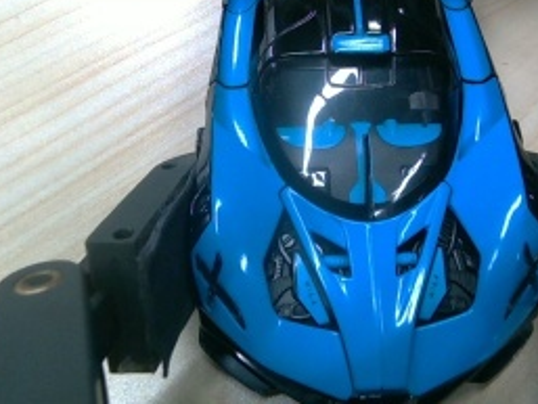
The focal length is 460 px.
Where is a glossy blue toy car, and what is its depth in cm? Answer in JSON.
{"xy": [369, 258], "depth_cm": 7.2}
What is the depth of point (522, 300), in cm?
7.2
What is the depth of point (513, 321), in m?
0.07
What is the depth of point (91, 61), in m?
0.13
